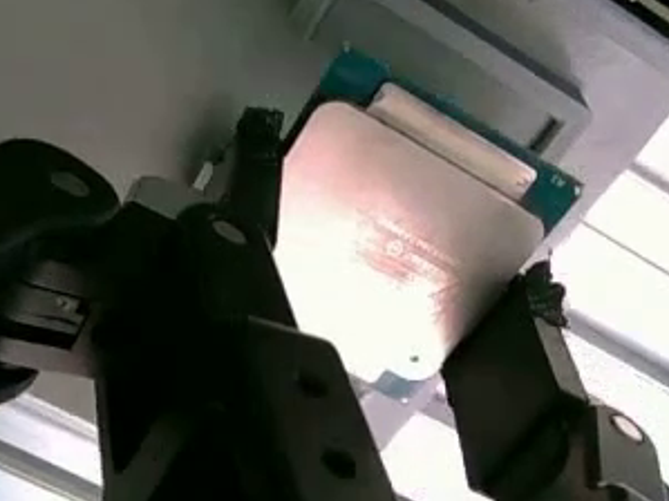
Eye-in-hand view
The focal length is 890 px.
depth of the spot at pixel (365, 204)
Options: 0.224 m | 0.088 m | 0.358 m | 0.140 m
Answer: 0.140 m
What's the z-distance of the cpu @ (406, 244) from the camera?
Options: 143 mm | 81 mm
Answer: 143 mm
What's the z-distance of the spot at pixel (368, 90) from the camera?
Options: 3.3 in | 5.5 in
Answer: 5.5 in
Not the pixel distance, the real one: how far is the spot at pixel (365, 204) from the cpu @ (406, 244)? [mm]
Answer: 10 mm
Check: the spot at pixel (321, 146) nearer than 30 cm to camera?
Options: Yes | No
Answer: Yes
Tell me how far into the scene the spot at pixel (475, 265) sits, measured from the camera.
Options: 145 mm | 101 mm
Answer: 145 mm
